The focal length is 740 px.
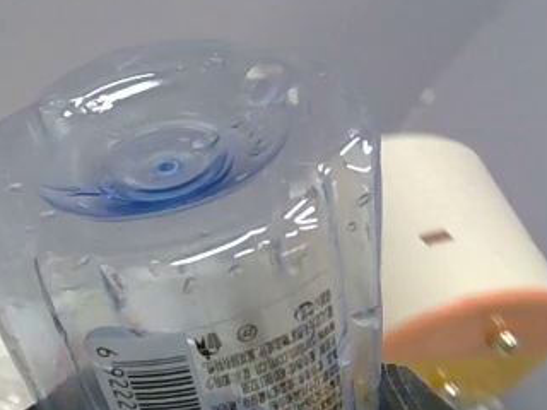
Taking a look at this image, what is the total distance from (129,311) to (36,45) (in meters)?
0.445

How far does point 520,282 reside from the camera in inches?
21.40

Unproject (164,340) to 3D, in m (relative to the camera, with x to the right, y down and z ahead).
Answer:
(-0.011, 0.014, 0.078)

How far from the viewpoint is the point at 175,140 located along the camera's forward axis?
0.094 metres

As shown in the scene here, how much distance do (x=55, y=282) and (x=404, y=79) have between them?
30.69 inches

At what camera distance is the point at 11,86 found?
500mm

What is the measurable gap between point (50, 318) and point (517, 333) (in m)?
0.546

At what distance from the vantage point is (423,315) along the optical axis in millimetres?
517

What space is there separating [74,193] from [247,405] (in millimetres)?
32

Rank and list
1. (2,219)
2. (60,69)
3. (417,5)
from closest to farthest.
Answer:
(2,219), (60,69), (417,5)

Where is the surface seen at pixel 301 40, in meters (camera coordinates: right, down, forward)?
(0.024, -0.139, 0.654)

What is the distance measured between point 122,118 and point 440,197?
506mm

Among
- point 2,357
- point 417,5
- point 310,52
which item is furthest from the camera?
point 417,5

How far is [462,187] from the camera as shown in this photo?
60.4cm

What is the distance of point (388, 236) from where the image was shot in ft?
1.834

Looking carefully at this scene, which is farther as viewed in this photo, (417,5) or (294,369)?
(417,5)

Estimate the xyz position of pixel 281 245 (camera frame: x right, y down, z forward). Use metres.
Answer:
(0.001, 0.004, 0.080)

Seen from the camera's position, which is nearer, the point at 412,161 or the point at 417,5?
the point at 412,161

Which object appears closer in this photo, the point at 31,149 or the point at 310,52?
the point at 31,149

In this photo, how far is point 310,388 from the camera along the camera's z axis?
0.296ft

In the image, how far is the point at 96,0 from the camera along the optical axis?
1.588ft

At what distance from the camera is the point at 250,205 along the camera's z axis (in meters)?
0.082

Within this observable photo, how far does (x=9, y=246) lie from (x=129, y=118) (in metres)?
0.027
